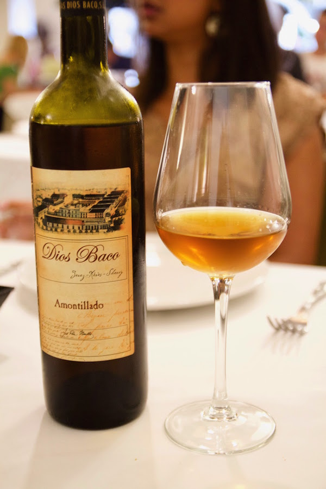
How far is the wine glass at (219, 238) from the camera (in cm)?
56.8
